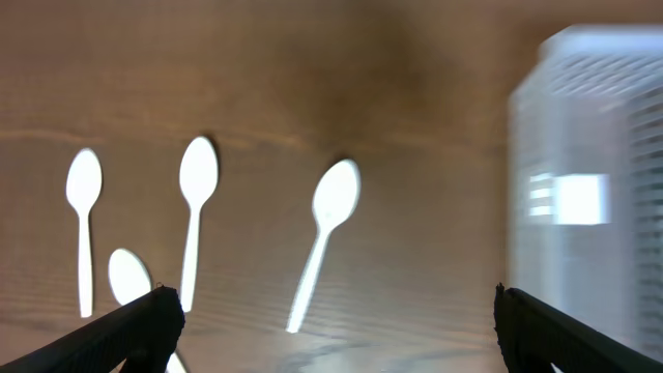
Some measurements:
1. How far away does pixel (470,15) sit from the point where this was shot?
Its depth is about 33.6 centimetres.
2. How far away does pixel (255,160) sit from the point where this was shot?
Its depth is about 33.6 centimetres.
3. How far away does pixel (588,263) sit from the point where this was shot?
Its depth is about 30.4 centimetres.
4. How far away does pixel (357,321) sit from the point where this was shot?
Its depth is about 31.5 centimetres.
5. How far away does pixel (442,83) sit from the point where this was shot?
Its depth is about 33.2 centimetres.
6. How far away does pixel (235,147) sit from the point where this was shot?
Its depth is about 33.9 centimetres.
